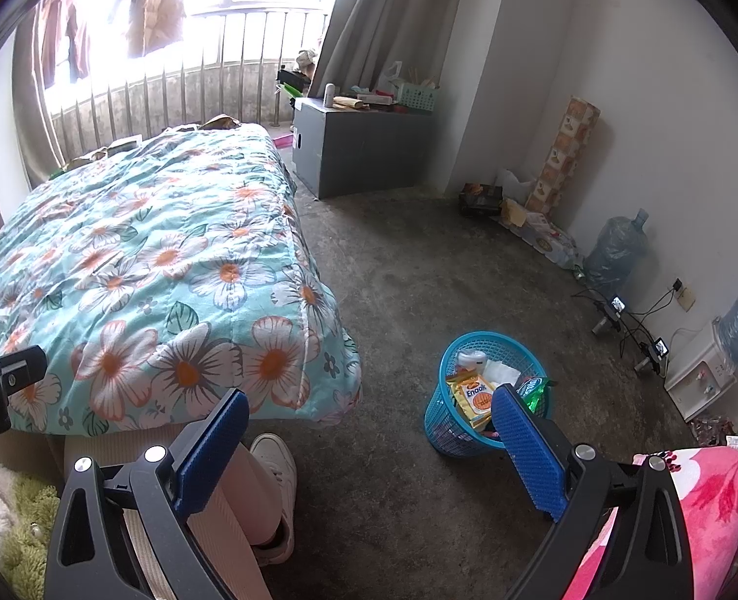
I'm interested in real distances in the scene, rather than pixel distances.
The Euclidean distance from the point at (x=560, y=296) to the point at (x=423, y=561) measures 112 cm.
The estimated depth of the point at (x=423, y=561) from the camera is 44 cm.
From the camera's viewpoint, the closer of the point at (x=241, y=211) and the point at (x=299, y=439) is the point at (x=241, y=211).
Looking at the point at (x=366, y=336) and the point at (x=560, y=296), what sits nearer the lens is the point at (x=366, y=336).
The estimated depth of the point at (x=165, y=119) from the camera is 158 cm.
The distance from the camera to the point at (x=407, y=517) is 51 cm.
